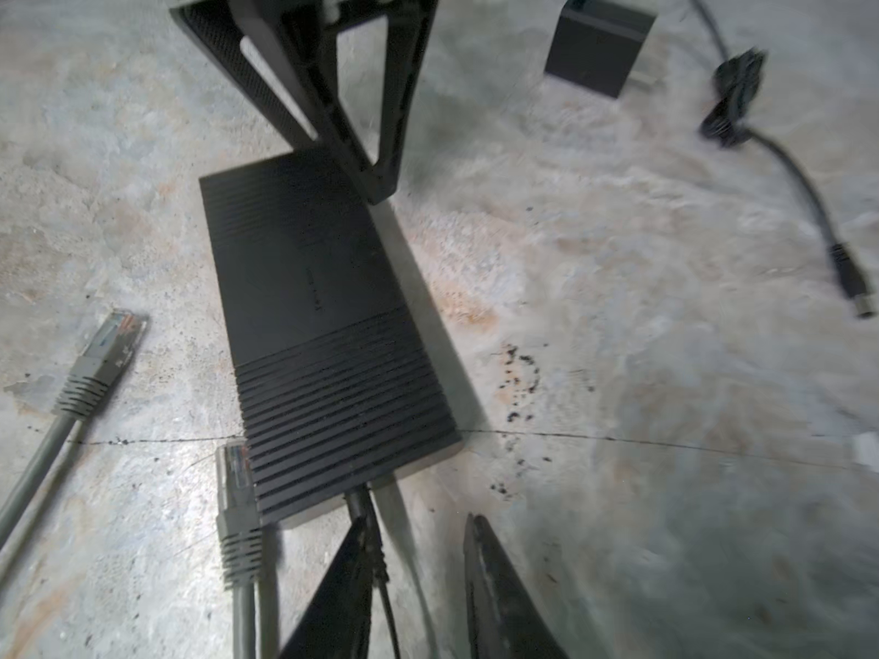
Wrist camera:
Operator: If the arm must grab whichever item is horizontally nearer the left edge of the image, which does it take, the small black cube at (596, 45) or the switch port at (359, 489)?
Robot: the switch port
Operator: To make the small black cube at (596, 45) as far from the camera as the grey network connector at (235, 474), which way would the small black cube at (596, 45) need to move, away from the camera or toward the camera?
Robot: toward the camera
Operator: Rotate the picture 270 degrees clockwise. Does the switch port at (359, 489) end up below or above the small black cube at (596, 45)?
Robot: below
Operator: In a per-half count of items, which half's total, left or right, does the grey network connector at (235, 474) not add to?
Robot: right
Operator: If the camera focused exactly on the small black cube at (596, 45), would the grey network connector at (235, 474) be blurred because it lies in front of the focus or behind the focus?
Robot: in front of the focus
